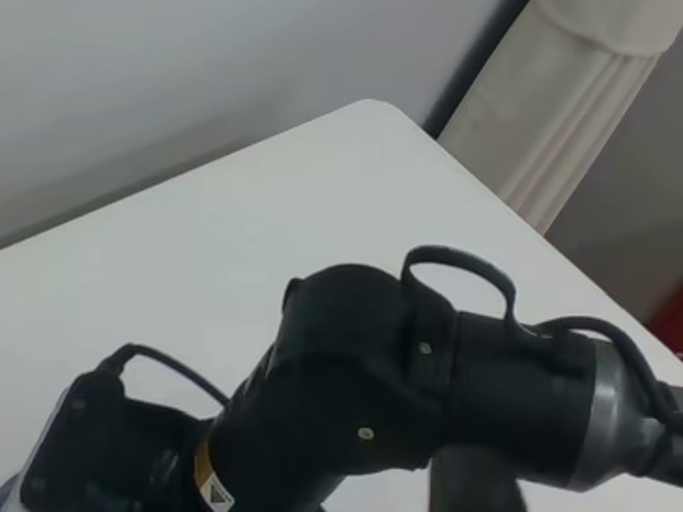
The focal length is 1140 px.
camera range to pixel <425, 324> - 42 cm
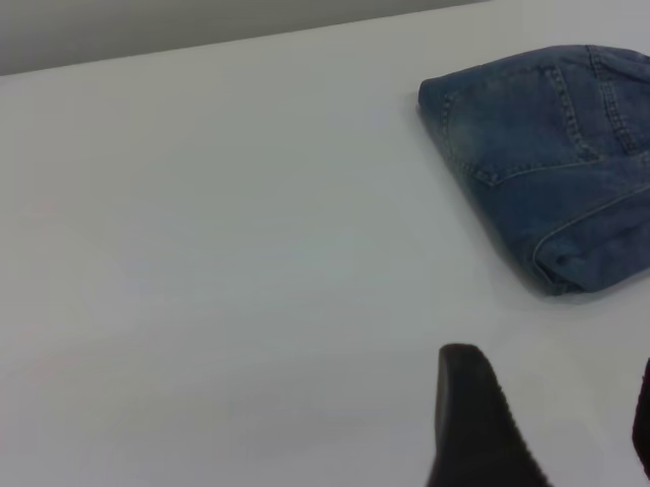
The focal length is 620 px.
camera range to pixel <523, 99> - 61 cm
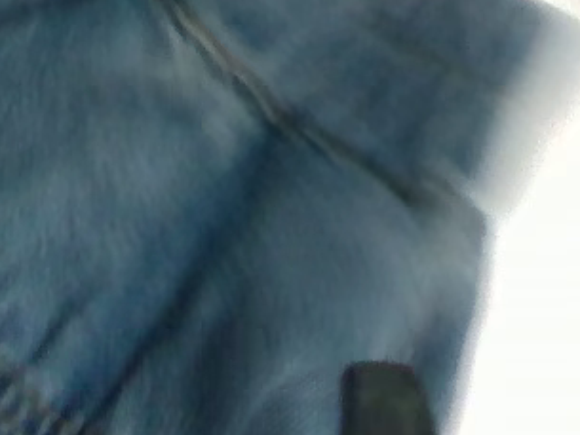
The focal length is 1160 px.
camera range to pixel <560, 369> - 40 cm
